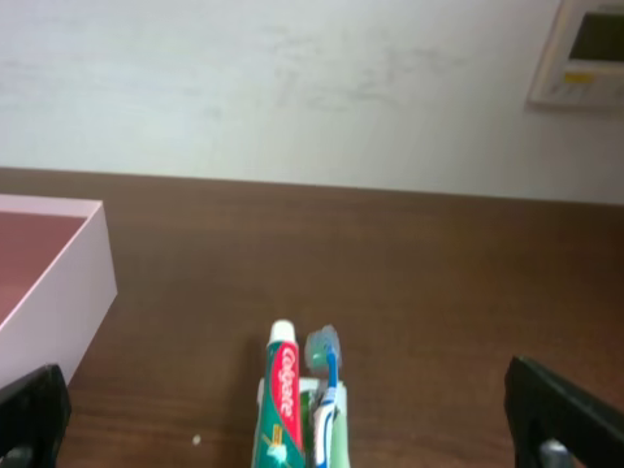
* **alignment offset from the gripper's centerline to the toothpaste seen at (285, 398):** right 0.8 cm / down 11.2 cm
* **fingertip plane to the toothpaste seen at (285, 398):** 10.5 cm
